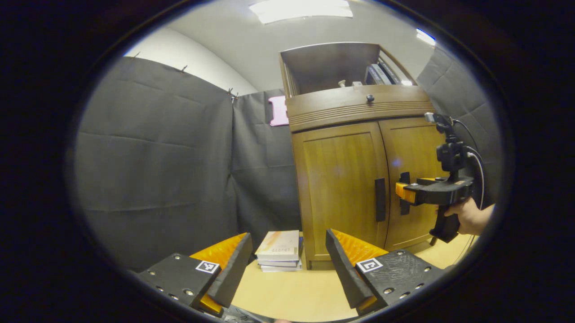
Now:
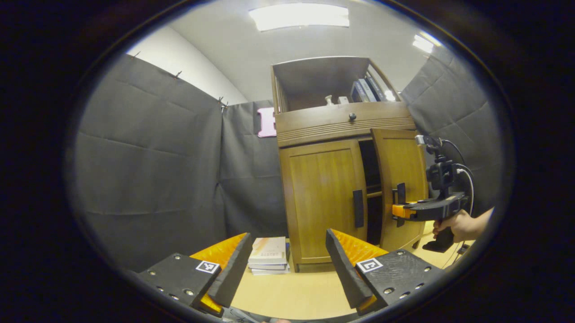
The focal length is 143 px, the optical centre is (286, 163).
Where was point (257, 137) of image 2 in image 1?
[269, 126]
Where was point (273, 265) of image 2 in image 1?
[284, 261]
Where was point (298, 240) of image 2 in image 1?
[312, 234]
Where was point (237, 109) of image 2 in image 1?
[248, 99]
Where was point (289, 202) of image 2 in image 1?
[304, 192]
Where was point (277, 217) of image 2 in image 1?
[291, 209]
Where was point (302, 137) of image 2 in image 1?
[316, 120]
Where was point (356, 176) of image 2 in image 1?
[378, 162]
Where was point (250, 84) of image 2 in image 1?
[260, 75]
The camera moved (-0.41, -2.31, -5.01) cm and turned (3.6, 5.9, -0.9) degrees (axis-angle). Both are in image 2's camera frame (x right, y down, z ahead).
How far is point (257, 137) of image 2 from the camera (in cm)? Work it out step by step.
In image 1: (269, 126)
Lens distortion: too large to triangulate
Estimated depth ≈ 126.1 cm
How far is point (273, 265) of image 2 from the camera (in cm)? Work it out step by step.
In image 1: (284, 261)
Lens distortion: too large to triangulate
Estimated depth ≈ 49.2 cm
